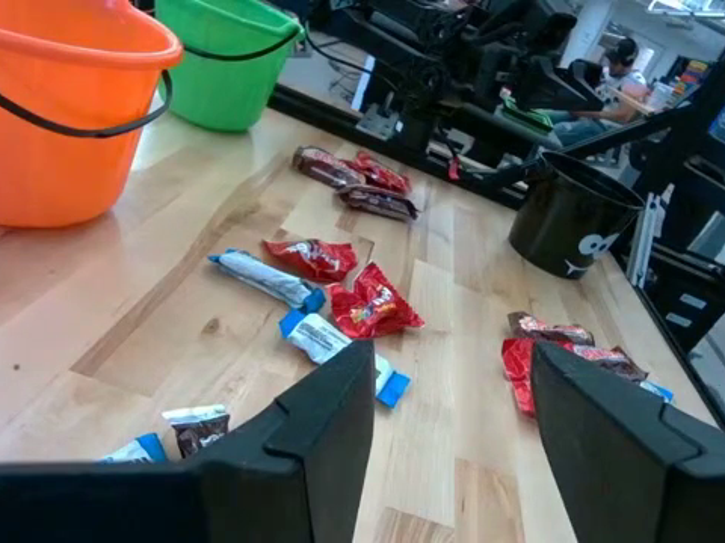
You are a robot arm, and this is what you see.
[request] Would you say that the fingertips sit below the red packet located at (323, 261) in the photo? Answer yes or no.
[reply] Yes.
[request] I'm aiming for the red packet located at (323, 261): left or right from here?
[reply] Confirmed: left.
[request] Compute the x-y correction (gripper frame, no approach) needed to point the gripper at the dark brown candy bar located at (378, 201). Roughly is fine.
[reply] It's 2 in to the left and 2 in down.
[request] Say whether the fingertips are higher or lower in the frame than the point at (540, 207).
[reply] In the frame, the fingertips appear lower than the point at (540, 207).
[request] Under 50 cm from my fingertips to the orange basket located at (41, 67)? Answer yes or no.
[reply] Yes.
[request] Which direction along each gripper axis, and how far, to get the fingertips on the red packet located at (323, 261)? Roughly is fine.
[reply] In the end effector's own frame, reaching the red packet located at (323, 261) takes a move of 3 in to the left, 3 in down and 11 in forward.
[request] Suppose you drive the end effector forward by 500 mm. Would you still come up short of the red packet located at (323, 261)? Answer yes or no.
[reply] No.
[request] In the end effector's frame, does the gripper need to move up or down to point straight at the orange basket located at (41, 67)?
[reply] For pointing at the orange basket located at (41, 67), the required vertical shift in the gripper frame is up.
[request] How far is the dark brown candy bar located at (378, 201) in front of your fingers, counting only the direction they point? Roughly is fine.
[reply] Around 17 in to go.
